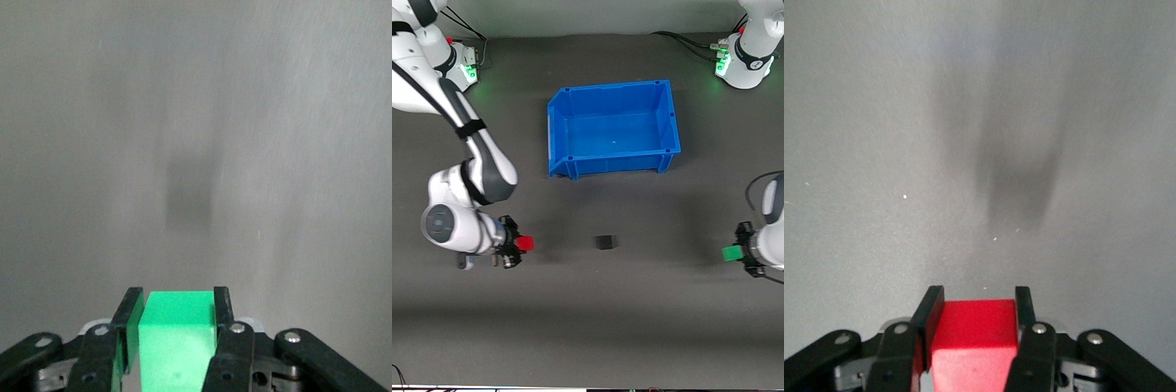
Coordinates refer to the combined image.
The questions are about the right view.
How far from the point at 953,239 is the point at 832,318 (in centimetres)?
11.6

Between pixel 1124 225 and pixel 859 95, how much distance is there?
0.200 m

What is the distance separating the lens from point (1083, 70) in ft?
0.632

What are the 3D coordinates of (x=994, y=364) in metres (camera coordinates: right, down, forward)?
(0.006, 0.067, 0.125)

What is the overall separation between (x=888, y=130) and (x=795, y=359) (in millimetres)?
137

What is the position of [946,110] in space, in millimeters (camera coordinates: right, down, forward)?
(-21, -54, 199)

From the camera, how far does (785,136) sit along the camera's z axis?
20.2 centimetres

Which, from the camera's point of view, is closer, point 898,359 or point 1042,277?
point 898,359

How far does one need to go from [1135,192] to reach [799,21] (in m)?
0.236

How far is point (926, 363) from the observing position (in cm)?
12.7

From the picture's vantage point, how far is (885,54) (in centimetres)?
18.8

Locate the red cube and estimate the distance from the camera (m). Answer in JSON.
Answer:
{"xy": [974, 330], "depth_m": 0.135}

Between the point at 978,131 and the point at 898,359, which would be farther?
the point at 978,131

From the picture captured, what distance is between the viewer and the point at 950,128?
20.2cm

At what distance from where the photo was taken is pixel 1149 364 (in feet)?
0.305

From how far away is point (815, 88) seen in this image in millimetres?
194

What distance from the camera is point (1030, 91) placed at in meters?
0.196

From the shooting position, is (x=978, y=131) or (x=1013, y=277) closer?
(x=978, y=131)
